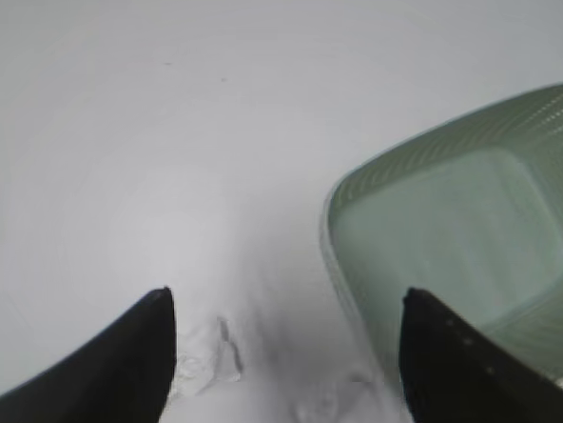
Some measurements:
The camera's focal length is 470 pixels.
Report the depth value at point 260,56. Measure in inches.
14.1

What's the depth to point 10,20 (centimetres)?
34.3

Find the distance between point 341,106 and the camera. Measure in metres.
0.360

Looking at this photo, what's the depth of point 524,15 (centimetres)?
38.7

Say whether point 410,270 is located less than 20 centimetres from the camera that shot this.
No.

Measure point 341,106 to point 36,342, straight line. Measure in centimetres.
27.2

